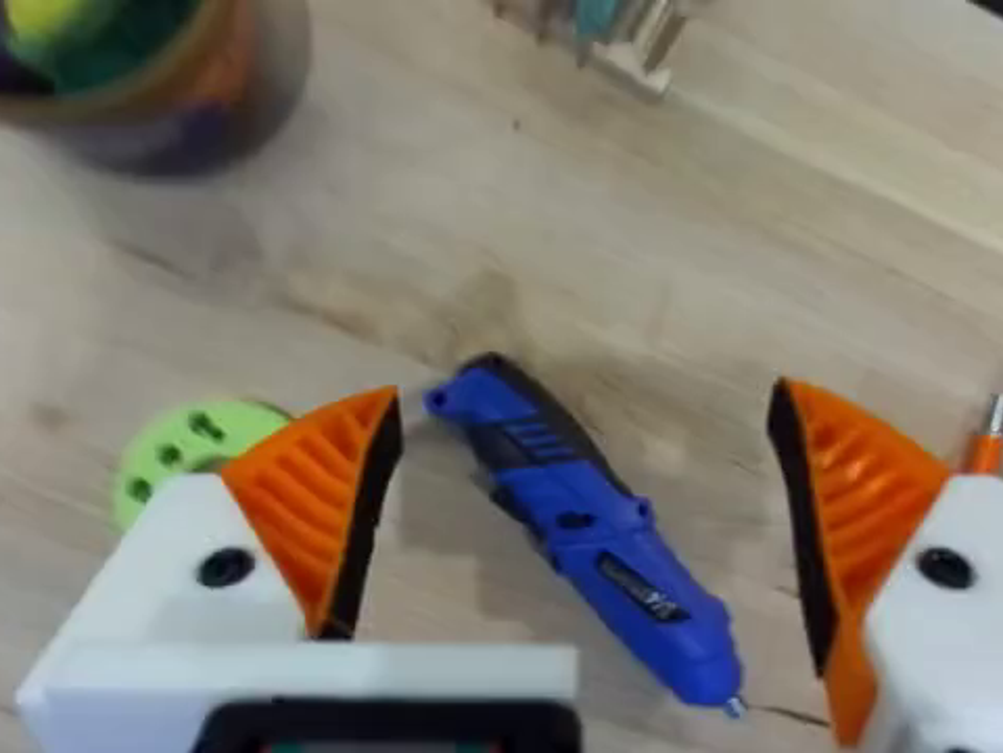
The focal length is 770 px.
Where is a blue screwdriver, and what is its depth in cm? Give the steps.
Position in the image: (558, 490)
Edge pixels: (458, 374), (738, 691)
Span in the image = √((738 - 458)² + (691 - 374)²) = 423 px
Actual span ≈ 19.1 cm
Depth = focal length · actual span / span in the image = 770 · 19.1 / 423 = 34.8 cm
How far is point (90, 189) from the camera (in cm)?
36.3
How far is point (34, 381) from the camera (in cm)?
35.6
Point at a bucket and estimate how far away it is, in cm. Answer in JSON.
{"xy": [153, 124], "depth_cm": 31.2}
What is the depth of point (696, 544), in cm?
40.5
